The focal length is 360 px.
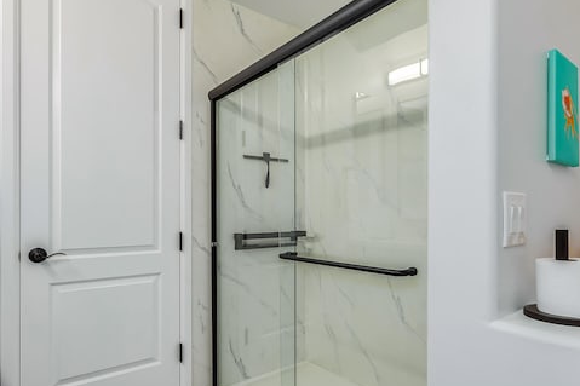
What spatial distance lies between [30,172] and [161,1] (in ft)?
3.87

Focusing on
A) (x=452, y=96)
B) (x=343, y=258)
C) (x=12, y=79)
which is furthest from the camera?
(x=343, y=258)

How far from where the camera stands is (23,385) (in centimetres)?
167

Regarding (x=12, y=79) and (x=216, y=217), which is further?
(x=216, y=217)

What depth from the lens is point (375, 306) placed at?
2098 millimetres

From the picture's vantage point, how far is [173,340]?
82.2 inches

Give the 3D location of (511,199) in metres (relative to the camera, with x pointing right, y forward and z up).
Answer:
(0.57, 0.91, -0.02)

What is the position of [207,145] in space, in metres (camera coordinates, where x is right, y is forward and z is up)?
(-0.51, 2.30, 0.29)

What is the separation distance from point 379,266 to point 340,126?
2.93ft

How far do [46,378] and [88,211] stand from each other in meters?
0.82

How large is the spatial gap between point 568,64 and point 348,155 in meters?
1.19

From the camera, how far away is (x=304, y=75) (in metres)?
2.08

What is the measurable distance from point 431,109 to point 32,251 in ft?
5.99

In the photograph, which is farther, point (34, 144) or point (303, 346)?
point (303, 346)

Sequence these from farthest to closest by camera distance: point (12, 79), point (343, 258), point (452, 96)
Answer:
1. point (343, 258)
2. point (12, 79)
3. point (452, 96)

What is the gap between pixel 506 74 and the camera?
921mm

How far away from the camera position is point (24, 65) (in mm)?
1758

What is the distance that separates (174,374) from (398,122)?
6.27 ft

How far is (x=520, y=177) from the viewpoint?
0.96 metres

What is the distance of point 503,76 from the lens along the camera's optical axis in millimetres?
908

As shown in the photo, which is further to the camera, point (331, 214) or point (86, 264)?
point (331, 214)

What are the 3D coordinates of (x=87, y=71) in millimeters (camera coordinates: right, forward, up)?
(-1018, 1905, 606)

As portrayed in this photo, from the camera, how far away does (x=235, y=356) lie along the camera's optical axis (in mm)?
2141
